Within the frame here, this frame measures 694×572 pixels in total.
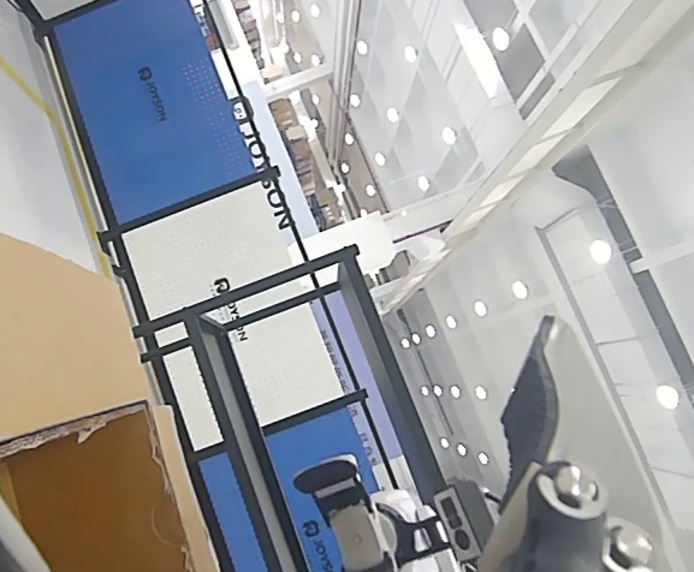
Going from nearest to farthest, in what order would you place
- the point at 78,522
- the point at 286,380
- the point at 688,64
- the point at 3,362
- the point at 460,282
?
the point at 3,362
the point at 78,522
the point at 286,380
the point at 688,64
the point at 460,282

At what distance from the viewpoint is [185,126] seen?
3.517 meters

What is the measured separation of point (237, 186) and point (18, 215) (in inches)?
54.84

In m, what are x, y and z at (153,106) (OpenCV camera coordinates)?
(-1.217, -1.140, 3.528)

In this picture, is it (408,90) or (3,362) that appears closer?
(3,362)

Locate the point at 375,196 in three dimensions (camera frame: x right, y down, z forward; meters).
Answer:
(0.271, -0.870, 5.743)

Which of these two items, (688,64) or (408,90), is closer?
(688,64)

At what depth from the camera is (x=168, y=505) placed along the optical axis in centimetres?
52.3

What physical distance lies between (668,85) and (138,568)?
5.541 metres

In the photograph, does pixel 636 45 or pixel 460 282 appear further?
pixel 460 282

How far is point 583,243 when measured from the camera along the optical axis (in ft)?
19.024

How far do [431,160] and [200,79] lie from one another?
9.263 feet

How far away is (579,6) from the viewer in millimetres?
4856

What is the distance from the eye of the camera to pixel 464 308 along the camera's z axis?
6.375m

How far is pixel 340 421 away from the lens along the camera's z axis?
10.698ft

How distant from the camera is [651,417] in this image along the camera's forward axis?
5.619m

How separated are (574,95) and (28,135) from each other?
4099mm

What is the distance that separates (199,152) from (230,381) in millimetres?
2564

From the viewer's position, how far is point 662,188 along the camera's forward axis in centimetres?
522.9

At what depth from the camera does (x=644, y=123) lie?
5.227 meters

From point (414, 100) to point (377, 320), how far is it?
16.417 ft

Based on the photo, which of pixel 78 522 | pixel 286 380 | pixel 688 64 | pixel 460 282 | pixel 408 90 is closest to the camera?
pixel 78 522

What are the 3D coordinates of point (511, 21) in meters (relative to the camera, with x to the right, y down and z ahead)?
(1.377, -2.230, 5.085)
